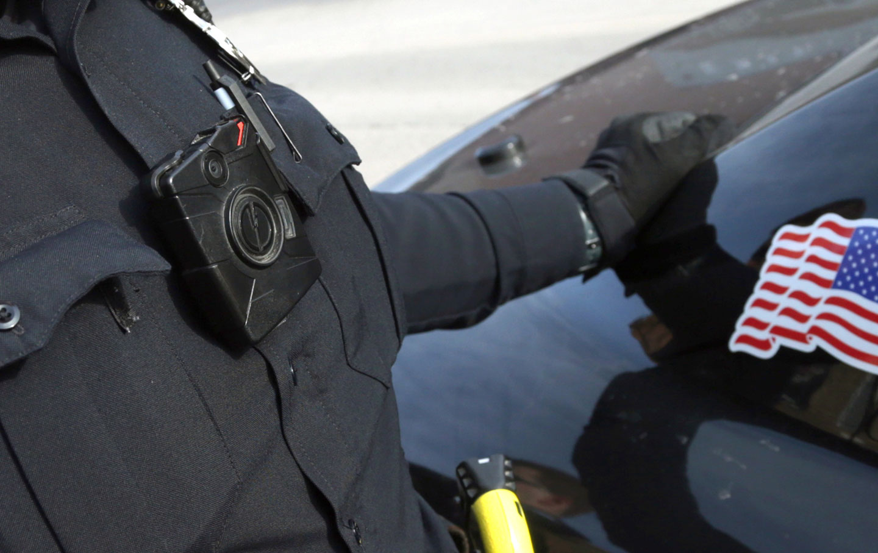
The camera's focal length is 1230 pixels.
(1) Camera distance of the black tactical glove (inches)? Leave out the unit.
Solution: 32.0
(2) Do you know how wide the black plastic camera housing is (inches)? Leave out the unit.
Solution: 2.4
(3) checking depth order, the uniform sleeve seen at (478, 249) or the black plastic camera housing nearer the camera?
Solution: black plastic camera housing
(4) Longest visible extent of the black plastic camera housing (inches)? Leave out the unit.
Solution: 3.9
